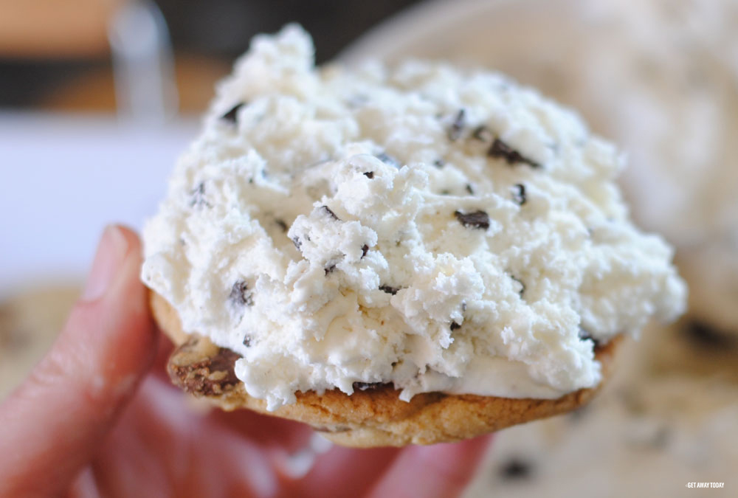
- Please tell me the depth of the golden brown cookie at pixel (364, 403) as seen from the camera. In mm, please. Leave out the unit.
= 137
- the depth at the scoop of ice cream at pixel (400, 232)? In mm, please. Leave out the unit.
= 134
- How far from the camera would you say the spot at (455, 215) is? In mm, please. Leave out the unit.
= 139
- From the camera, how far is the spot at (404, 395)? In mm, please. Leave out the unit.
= 135
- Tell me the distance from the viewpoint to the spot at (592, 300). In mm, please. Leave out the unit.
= 143
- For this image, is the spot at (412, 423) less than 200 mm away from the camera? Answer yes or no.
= Yes
